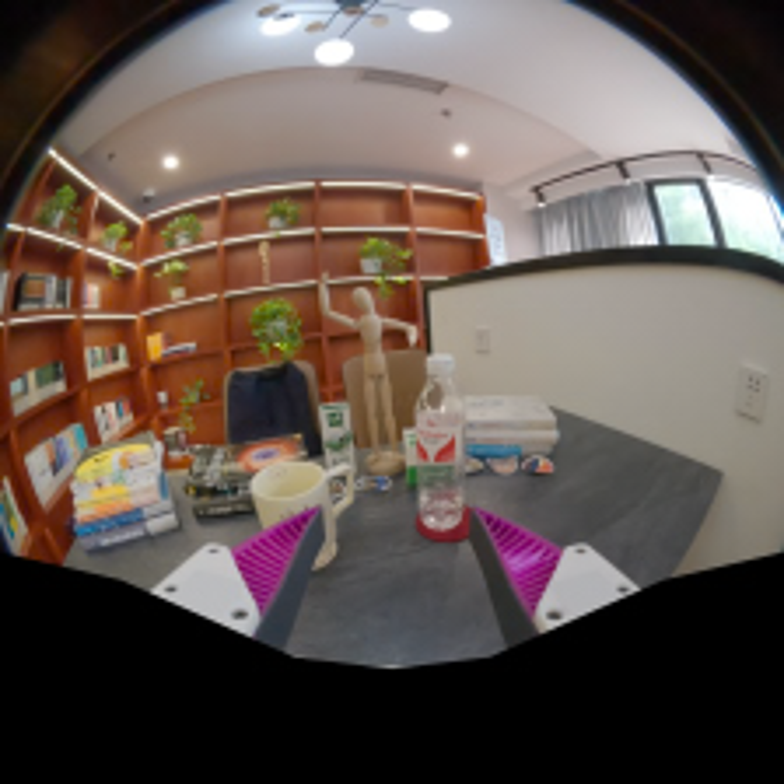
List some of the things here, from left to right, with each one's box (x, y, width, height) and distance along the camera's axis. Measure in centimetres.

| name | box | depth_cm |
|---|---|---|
| green potted plant | [154, 259, 35, 42] | 182.1 |
| green potted plant | [161, 214, 42, 34] | 172.7 |
| green potted plant | [178, 378, 32, 56] | 213.9 |
| chair | [224, 360, 98, 95] | 104.1 |
| white mug | [248, 462, 106, 108] | 34.7 |
| green potted plant | [248, 298, 56, 62] | 213.6 |
| green potted plant | [266, 200, 35, 31] | 201.6 |
| wooden mannequin figure | [318, 273, 98, 203] | 49.4 |
| chair | [343, 350, 84, 98] | 126.4 |
| green potted plant | [360, 238, 53, 60] | 229.6 |
| clear plastic bottle | [416, 354, 53, 188] | 34.3 |
| red coaster | [416, 508, 53, 34] | 36.1 |

